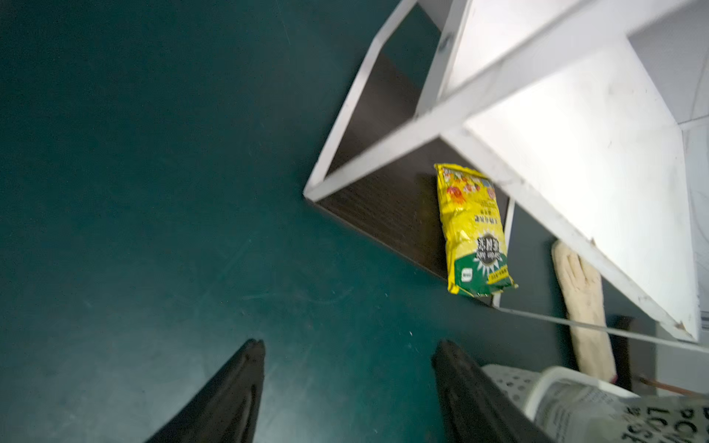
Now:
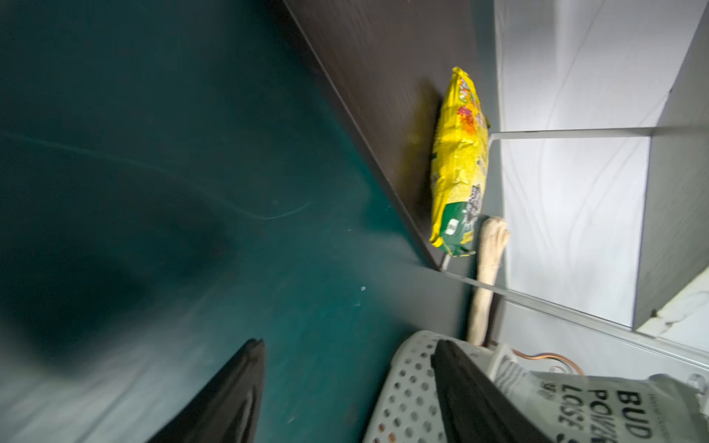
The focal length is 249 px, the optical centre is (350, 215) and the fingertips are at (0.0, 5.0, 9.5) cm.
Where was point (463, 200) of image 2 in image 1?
[470, 252]
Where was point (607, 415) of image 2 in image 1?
[689, 434]
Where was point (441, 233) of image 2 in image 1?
[456, 282]
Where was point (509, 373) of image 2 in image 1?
[588, 399]
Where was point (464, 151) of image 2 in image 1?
[459, 217]
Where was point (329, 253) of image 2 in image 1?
[375, 312]
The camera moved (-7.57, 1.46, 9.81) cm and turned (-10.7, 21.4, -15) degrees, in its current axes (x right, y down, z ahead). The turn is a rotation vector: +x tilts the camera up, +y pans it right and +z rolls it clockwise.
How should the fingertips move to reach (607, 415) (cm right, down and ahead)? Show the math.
Match in image 1: (689, 434)
Lens distortion: small
Corrected for the turn = (689, 434) rotated by (10.7, -21.4, 15) degrees = (452, 360)
Shift in x = 452 - 607 = -155 px
Pixels from centre = 452 - 350 = 102 px
Depth = (focal length * move right - pixels from centre * move ahead) / shift = (249 * (-7.57) - 102 * 9.81) / (-155) = (-1884.93 - 1000.62) / (-155) = -2885.55 / (-155) = 18.6 cm
Right of the camera ~ 19.3 cm
Down from the camera ~ 14.1 cm
Offset = (right, down, depth) - fingertips = (19.3, 14.1, 18.6) - (0.0, 5.0, 9.5) = (19.3, 9.1, 9.1) cm
Is that point where the fingertips would close? no
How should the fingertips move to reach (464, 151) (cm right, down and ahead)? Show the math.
Match in image 1: (459, 217)
Lens distortion: small
Corrected for the turn = (459, 217) rotated by (10.7, -21.4, 15) degrees = (363, 186)
Shift in x = 363 - 464 = -101 px
Pixels from centre = 363 - 350 = 13 px
Depth = (focal length * move right - pixels from centre * move ahead) / shift = (249 * (-7.57) - 13 * 9.81) / (-101) = (-1884.93 - 127.53) / (-101) = -2012.46 / (-101) = 19.9 cm
Right of the camera ~ 9.1 cm
Down from the camera ~ -4.8 cm
Offset = (right, down, depth) - fingertips = (9.1, -4.8, 19.9) - (0.0, 5.0, 9.5) = (9.1, -9.8, 10.4) cm
Is that point where the fingertips would close? no
